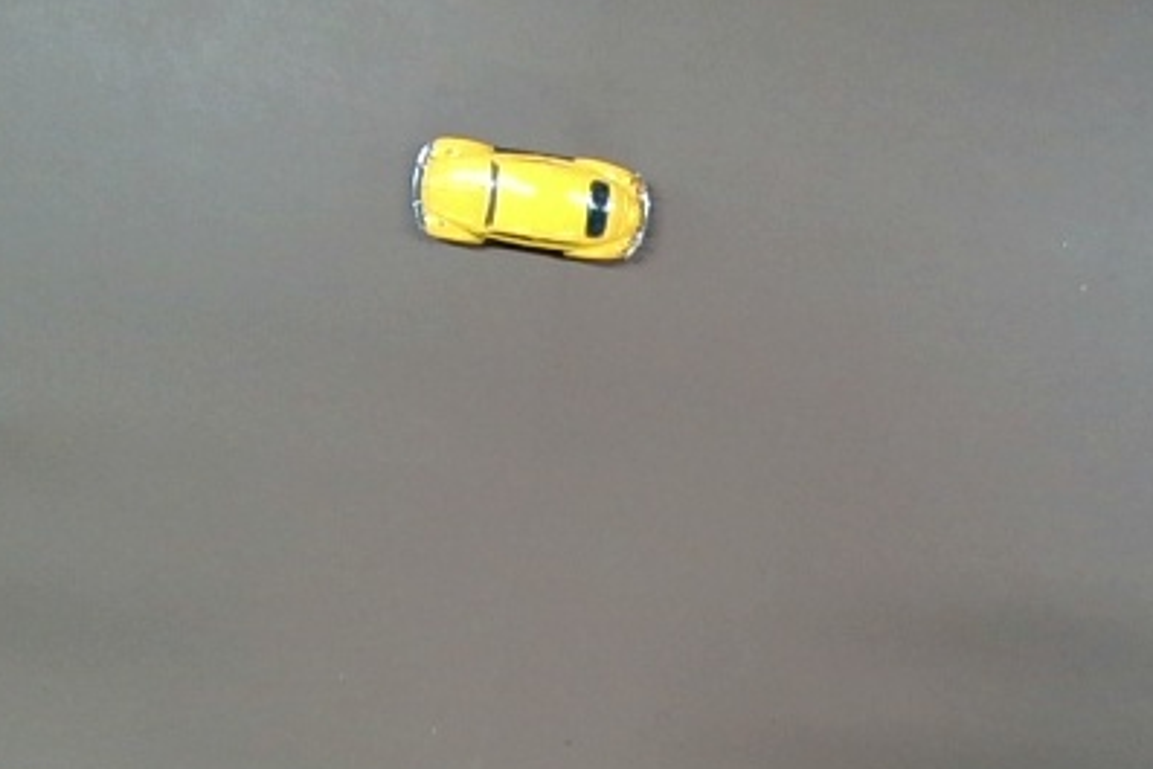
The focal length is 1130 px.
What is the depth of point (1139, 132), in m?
0.542
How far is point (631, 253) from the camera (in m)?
0.558
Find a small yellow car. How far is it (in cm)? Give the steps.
Location: (576, 207)
Opposite edges: (414, 183), (650, 217)
Size in the image = √((650 - 414)² + (217 - 183)²) = 238 px
True size ≈ 11.3 cm
Depth = focal length × true size / size in the image = 1130 × 11.3 / 238 = 53.7 cm
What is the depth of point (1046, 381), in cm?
57.1
